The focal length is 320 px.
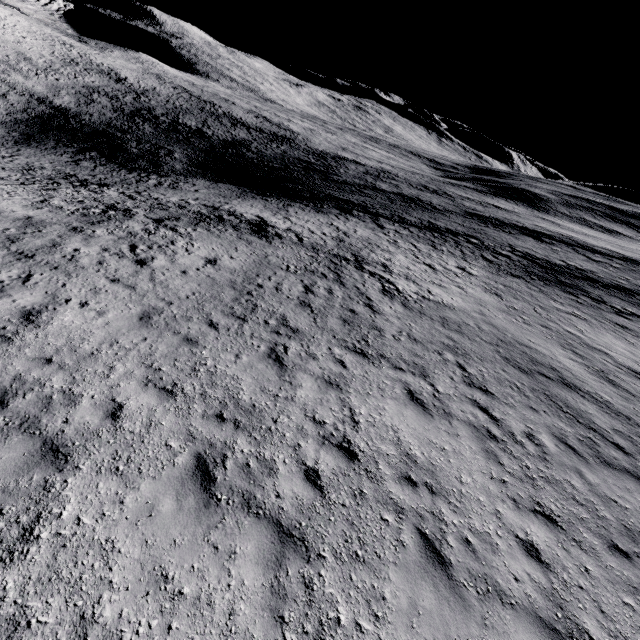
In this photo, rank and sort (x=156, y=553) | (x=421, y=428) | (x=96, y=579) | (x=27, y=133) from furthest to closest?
(x=27, y=133) → (x=421, y=428) → (x=156, y=553) → (x=96, y=579)

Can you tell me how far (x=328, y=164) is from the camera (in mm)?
65312

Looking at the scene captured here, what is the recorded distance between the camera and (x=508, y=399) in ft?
32.9

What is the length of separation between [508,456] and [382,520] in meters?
4.11

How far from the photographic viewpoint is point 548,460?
7965 mm

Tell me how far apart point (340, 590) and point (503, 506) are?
3905mm

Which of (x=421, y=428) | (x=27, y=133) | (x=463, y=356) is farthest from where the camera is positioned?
(x=27, y=133)

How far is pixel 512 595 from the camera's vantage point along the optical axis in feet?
16.5

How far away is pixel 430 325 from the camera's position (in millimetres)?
13852

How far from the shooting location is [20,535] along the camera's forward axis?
4250 mm

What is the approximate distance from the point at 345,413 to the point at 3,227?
54.9ft

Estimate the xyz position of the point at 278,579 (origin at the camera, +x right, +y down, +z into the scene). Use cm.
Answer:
(-58, 364, 449)

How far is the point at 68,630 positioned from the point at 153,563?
3.12ft

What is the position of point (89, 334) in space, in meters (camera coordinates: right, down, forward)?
(-5.99, 0.38, 8.31)

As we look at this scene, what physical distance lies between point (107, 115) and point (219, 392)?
255 feet

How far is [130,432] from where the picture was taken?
600 cm

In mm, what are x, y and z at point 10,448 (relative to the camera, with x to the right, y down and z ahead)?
(-5059, 2100, 5230)

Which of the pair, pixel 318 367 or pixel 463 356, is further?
pixel 463 356

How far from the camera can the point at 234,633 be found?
390 centimetres

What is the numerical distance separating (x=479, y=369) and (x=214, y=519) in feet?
32.0

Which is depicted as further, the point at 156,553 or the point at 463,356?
the point at 463,356

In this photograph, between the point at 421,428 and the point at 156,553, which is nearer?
the point at 156,553

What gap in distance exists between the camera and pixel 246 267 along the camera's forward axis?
15617mm
